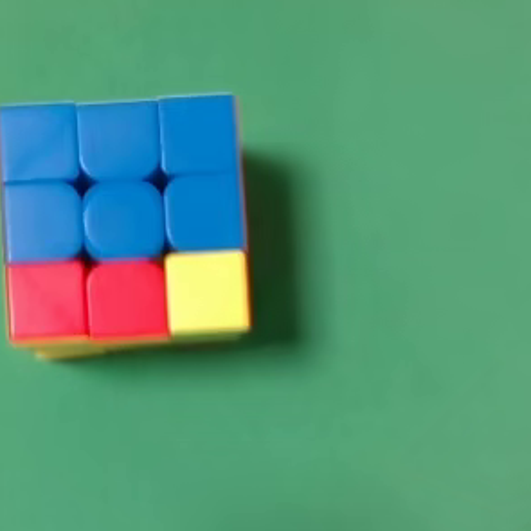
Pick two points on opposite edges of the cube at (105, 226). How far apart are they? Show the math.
Actual size ≈ 5.5 cm
Edges: (4, 233), (245, 218)
Apparent size = √((245 - 4)² + (233 - 218)²) = 241 px
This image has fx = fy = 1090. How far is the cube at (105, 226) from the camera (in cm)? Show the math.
Distance = focal length · actual size / apparent size = 1090 · 5.5 / 241 = 24.9 cm
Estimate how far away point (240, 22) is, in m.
0.306
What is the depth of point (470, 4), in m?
0.308
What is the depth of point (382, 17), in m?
0.307
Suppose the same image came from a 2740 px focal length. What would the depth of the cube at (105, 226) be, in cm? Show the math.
Distance = focal length · actual size / apparent size = 2740 · 5.5 / 241 = 62.5 cm
